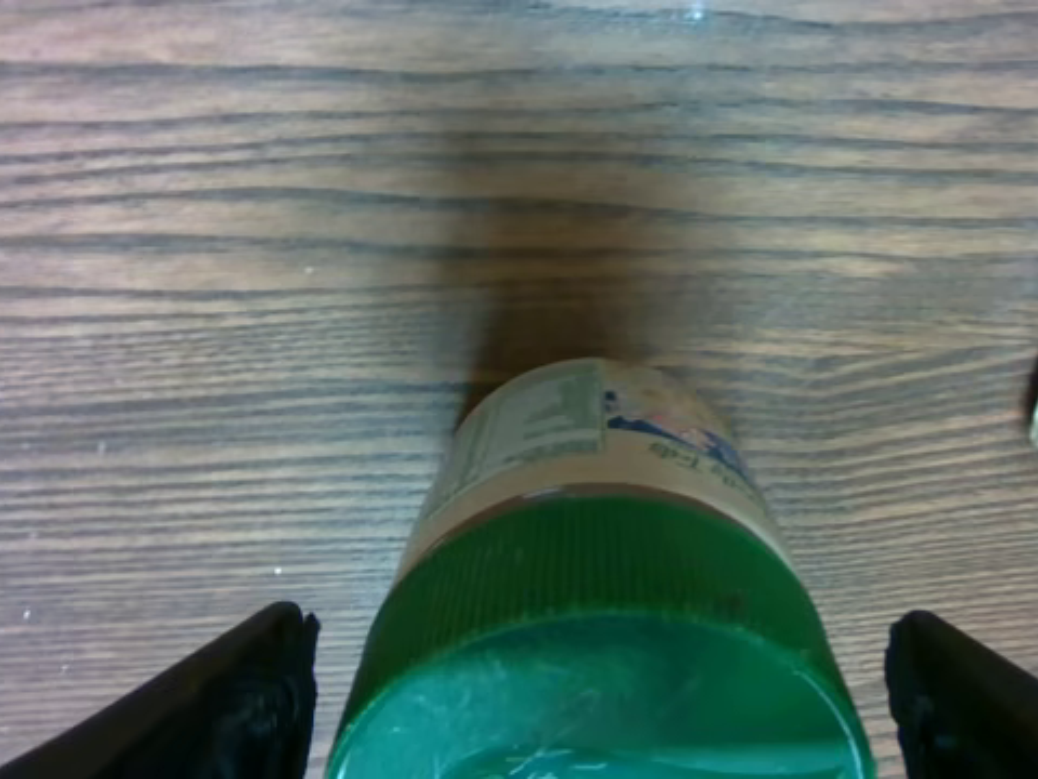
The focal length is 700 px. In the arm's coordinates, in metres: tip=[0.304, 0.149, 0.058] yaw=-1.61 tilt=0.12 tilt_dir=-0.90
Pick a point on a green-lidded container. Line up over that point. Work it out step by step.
Green-lidded container: at (600, 648)
Spot straight below the gripper: (619, 644)
Offset right in the image: about -0.004 m
Offset up in the image: about 0.017 m
Image right, in the arm's axes = (cos(yaw), sin(yaw)) = (cos(-1.61), sin(-1.61)) = (-0.039, -0.999)
Image up, in the arm's axes = (-sin(yaw), cos(yaw)) = (0.999, -0.039)
Move = offset right * image right + offset up * image up = -0.004 * (-0.039, -0.999) + 0.017 * (0.999, -0.039) = (0.017, 0.003) m
Goal = tip + move = (0.304, 0.149) + (0.017, 0.003) = (0.321, 0.152) m
Length of the move = sqrt(0.017^2 + 0.003^2) = 0.017 m
Already lined up (within 0.02 m)? 0.017 < 0.02, so yes
